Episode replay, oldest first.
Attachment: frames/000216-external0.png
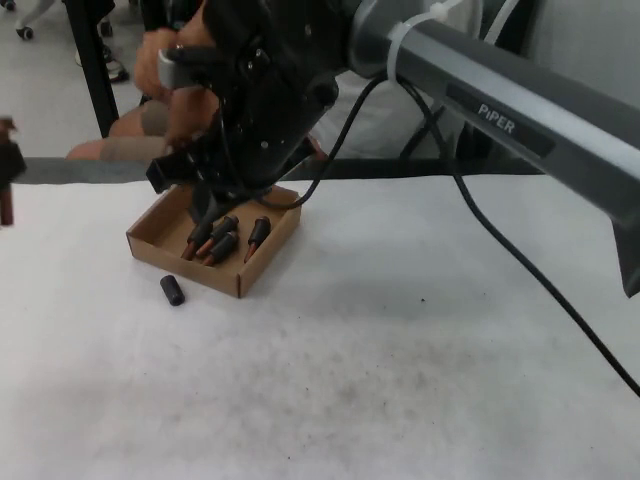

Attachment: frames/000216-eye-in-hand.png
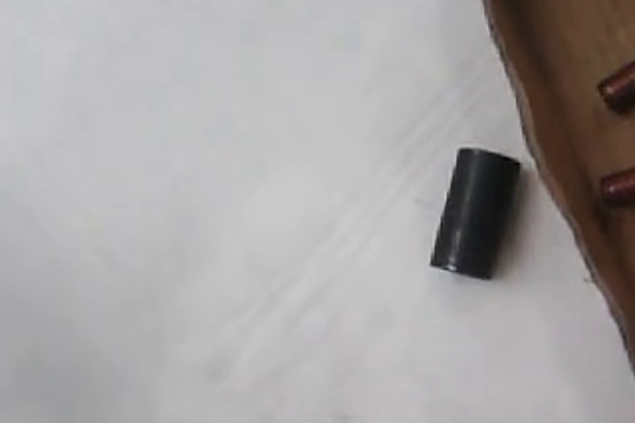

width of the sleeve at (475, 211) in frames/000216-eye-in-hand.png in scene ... 19 millimetres
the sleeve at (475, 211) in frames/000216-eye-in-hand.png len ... 35 millimetres
